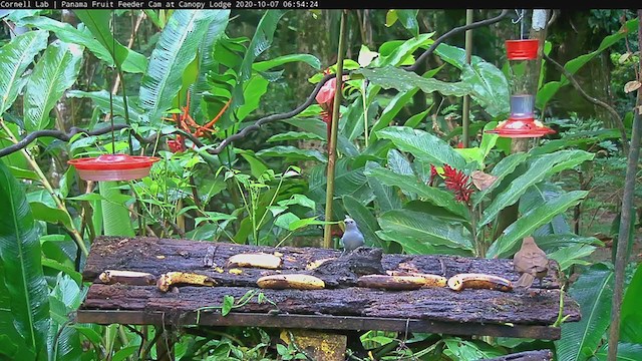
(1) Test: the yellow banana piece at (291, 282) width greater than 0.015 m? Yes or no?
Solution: yes
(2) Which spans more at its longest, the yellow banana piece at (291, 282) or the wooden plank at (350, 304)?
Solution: the wooden plank
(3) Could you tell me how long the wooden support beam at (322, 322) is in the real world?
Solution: approx. 1.14 m
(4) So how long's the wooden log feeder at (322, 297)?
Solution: approx. 1.21 m
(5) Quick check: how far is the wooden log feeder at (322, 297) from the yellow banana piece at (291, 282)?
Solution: approx. 0.10 m
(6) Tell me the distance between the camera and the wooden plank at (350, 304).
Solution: approx. 2.57 m
